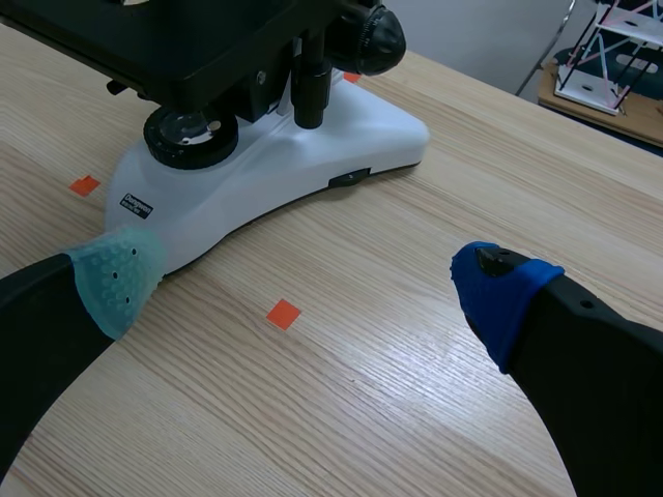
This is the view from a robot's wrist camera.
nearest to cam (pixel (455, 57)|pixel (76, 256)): pixel (76, 256)
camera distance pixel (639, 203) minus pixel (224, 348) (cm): 12.9
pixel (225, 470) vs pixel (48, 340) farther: pixel (225, 470)
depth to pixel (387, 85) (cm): 48.3
